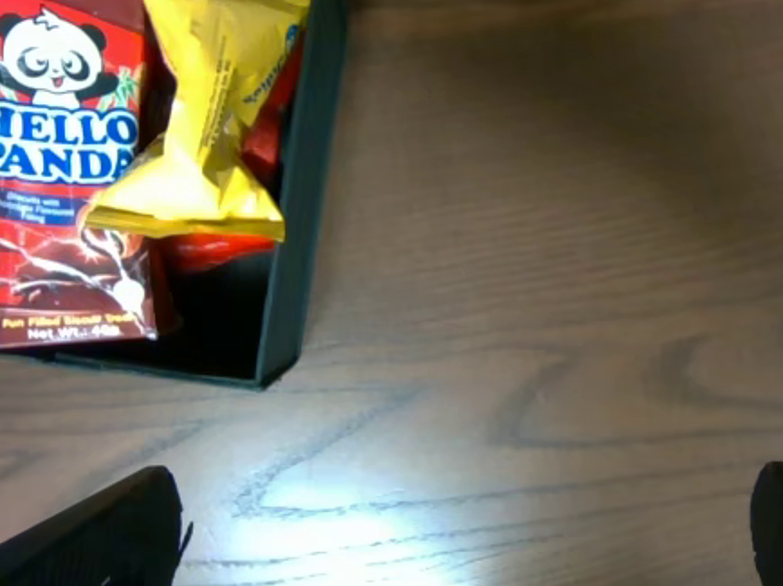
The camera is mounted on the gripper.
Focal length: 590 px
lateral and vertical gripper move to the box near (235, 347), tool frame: Left: 11.5 cm / down: 7.7 cm
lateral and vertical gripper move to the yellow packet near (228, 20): Left: 8.3 cm / up: 7.5 cm
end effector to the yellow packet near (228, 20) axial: 15.9 cm
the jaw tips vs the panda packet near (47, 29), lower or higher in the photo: Lower
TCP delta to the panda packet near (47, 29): Left: 14.3 cm / up: 7.2 cm / forward: 14.9 cm
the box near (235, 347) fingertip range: 23.5 cm
